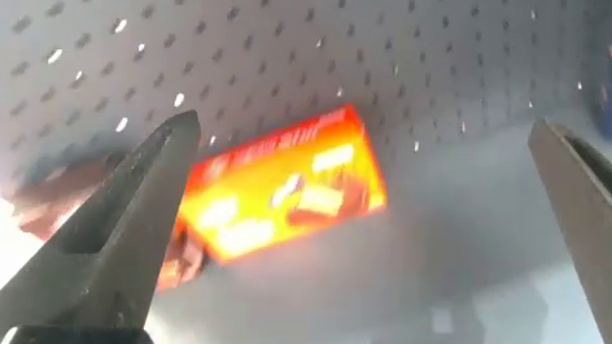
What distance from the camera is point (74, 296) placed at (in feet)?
0.235

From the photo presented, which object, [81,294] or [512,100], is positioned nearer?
[81,294]

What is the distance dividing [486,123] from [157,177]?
0.376 metres

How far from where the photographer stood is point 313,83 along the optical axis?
328mm

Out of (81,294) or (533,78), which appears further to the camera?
(533,78)

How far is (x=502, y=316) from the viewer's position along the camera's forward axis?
0.308 metres

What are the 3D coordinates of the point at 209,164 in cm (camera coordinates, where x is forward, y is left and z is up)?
(35.4, 7.8, 0.6)

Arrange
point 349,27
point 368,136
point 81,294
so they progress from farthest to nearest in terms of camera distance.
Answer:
point 368,136, point 349,27, point 81,294

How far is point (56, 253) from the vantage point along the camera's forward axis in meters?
0.078

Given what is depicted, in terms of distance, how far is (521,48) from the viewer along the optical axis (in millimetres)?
353

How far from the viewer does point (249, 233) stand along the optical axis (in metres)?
0.382

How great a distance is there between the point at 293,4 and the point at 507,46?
0.191 m

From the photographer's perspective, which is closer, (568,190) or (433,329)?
(568,190)

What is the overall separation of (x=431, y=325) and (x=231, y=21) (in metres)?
0.258

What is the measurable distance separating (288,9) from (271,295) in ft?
0.773

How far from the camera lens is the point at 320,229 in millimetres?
404

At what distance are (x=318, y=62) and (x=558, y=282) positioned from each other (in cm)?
24.1

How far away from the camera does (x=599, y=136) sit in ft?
1.233

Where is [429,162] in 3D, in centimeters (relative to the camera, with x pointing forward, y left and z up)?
(41.6, -12.3, 0.9)

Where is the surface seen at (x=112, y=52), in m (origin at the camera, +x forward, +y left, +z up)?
(0.275, 0.122, 0.076)

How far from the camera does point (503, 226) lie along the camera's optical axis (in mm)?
352

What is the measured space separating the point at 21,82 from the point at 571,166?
308mm

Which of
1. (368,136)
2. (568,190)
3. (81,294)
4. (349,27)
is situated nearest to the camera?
(81,294)
